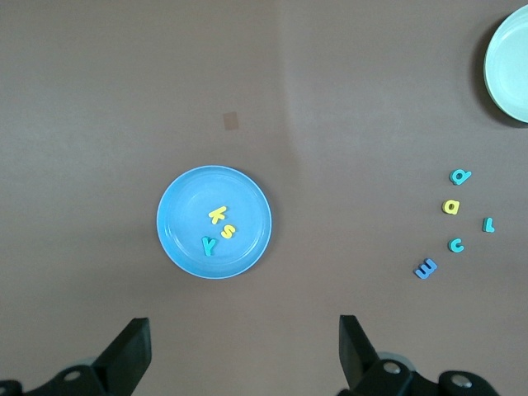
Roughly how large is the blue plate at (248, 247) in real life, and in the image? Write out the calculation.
Real size ~ 19.8 cm
Opposite edges: (157, 222), (271, 222)
Size in pixels = 271 - 157 = 114 px
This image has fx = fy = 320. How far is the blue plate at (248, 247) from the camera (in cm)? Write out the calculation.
Depth = focal length * real size / size in pixels = 320 * 19.8 / 114 = 55.6 cm
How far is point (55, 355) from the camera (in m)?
0.601
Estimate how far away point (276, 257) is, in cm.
58.2
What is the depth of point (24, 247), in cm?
57.9
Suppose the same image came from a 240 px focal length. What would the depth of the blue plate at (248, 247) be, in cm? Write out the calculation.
Depth = focal length * real size / size in pixels = 240 * 19.8 / 114 = 41.7 cm
